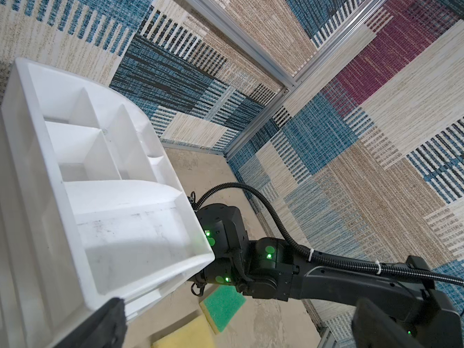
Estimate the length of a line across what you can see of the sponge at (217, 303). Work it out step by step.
Actual size ≈ 7.2 cm
Edges: (209, 294), (231, 317)
Apparent size = sqrt((231 - 209)^2 + (317 - 294)^2) = 32 px
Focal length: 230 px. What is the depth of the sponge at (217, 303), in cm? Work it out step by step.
Distance = focal length * actual size / apparent size = 230 * 7.2 / 32 = 51.8 cm
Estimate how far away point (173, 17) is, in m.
0.481
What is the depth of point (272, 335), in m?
0.600
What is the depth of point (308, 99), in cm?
84.9
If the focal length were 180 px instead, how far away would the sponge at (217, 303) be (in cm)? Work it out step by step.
Distance = focal length * actual size / apparent size = 180 * 7.2 / 32 = 40.5 cm
